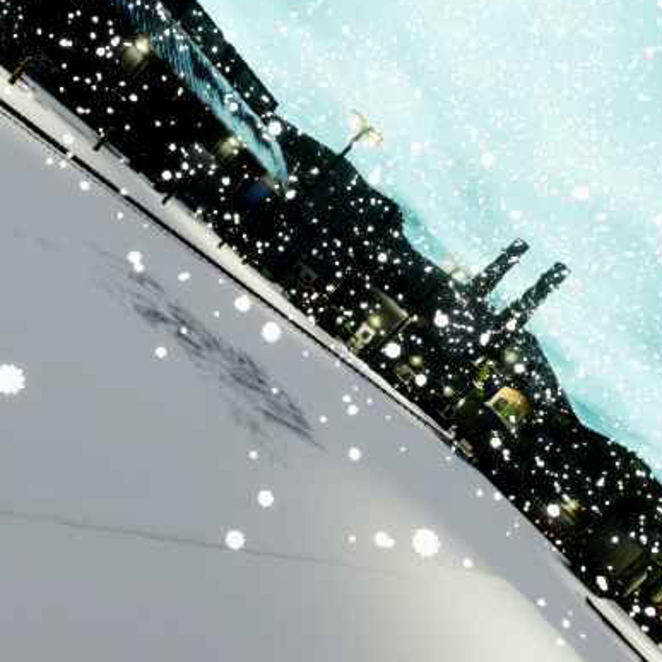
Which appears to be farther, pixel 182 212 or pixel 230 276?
pixel 182 212

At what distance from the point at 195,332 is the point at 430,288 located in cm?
4513

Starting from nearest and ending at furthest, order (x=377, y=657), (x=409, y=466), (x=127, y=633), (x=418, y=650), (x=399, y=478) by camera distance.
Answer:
1. (x=127, y=633)
2. (x=377, y=657)
3. (x=418, y=650)
4. (x=399, y=478)
5. (x=409, y=466)

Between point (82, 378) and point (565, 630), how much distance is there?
17351 millimetres

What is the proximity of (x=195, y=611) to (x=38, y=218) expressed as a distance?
8.39 meters

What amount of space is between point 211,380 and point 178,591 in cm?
609

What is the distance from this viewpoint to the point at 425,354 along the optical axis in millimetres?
45905

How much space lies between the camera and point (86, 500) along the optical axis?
158 inches

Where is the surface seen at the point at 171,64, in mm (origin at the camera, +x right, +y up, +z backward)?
(-9131, 15155, -30512)

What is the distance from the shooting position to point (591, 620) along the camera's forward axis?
2414 cm

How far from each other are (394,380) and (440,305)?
1635 cm

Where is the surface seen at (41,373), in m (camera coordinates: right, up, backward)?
(-3.08, -0.45, -5.58)

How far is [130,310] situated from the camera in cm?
965

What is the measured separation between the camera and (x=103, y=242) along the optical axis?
12086mm

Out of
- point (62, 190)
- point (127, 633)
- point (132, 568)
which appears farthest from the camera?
point (62, 190)

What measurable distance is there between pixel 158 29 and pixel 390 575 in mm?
33167

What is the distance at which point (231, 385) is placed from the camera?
10.8 m

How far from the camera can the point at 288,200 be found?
40817 millimetres

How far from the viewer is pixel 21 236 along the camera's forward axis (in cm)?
837

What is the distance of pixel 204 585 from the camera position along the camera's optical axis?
174 inches

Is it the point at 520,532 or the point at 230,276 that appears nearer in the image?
the point at 230,276

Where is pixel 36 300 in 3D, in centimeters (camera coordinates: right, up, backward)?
(-390, 41, -692)

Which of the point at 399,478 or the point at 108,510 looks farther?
the point at 399,478
